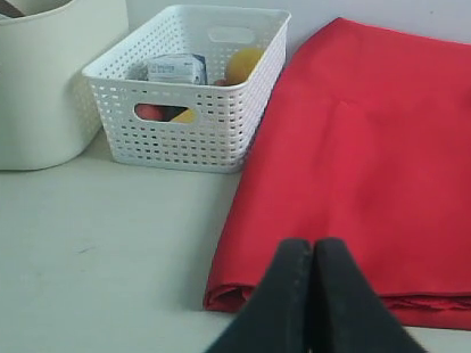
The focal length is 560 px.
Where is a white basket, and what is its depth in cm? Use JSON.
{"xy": [213, 145], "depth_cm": 48.8}
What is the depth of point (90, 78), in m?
0.469
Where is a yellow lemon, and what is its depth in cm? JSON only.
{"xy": [240, 65], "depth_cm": 59.6}
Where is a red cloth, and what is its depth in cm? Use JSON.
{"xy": [420, 150], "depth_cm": 52.0}
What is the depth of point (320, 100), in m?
0.575
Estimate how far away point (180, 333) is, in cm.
34.2
